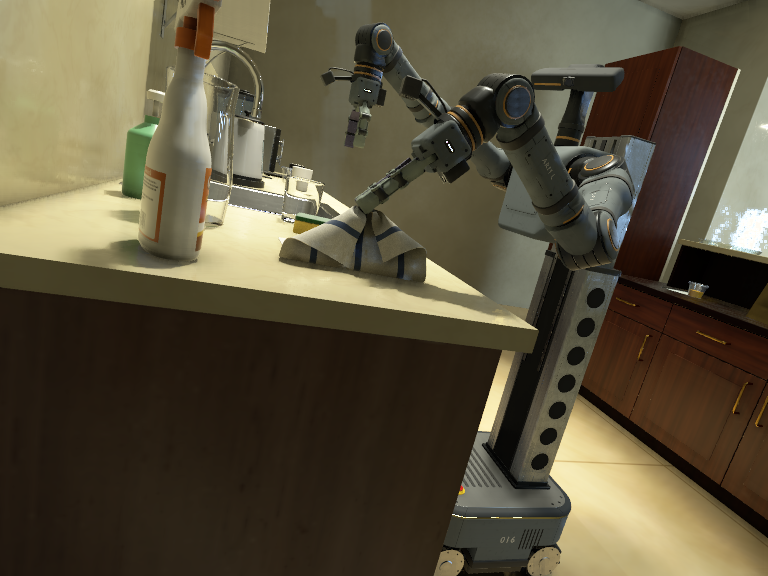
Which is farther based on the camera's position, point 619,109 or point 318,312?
point 619,109

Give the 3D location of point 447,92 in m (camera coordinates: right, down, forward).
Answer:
(0.526, -1.620, 3.836)

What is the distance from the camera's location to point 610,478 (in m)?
2.051

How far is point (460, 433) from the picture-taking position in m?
0.560

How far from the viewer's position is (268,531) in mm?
529

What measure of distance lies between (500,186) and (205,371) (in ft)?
3.841

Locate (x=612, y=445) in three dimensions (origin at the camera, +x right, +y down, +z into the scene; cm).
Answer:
(117.1, 80.7, 237.2)

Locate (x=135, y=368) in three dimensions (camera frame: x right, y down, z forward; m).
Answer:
(-0.236, 0.076, 0.440)

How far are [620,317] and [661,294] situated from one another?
0.303 metres

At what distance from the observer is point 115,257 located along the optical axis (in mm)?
446

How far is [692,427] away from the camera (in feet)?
7.105

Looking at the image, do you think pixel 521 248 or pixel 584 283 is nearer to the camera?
pixel 584 283

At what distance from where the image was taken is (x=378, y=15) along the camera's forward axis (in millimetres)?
3540

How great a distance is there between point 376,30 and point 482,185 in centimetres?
332.3

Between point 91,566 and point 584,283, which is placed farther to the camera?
point 584,283

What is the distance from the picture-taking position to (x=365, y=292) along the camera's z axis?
53.4 cm

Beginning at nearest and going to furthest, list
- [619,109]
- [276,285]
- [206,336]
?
[206,336] < [276,285] < [619,109]

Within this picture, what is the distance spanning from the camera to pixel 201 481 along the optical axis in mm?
490

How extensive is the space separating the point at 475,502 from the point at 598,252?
82.7 centimetres

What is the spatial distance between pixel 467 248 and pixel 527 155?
12.057ft

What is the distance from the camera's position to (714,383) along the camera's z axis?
2100 millimetres

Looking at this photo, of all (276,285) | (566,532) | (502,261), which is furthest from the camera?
(502,261)

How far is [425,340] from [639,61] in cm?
311.1
